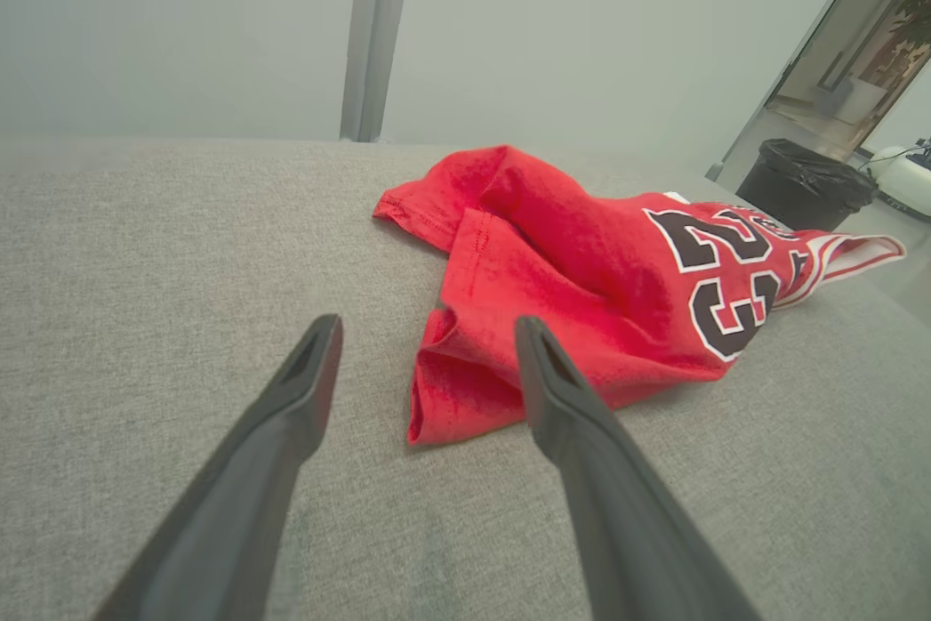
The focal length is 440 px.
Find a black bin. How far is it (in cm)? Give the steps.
Position in the image: (803, 188)
Edge pixels: (755, 163), (852, 213)
Apparent size = √((852 - 755)² + (213 - 163)²) = 109 px
Actual size ≈ 24.5 cm
Depth = focal length × actual size / apparent size = 440 × 24.5 / 109 = 98.9 cm
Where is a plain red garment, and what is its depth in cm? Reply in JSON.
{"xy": [653, 274], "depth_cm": 21.6}
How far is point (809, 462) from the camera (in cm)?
22.8
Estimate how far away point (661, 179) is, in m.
0.50
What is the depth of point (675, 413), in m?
0.22
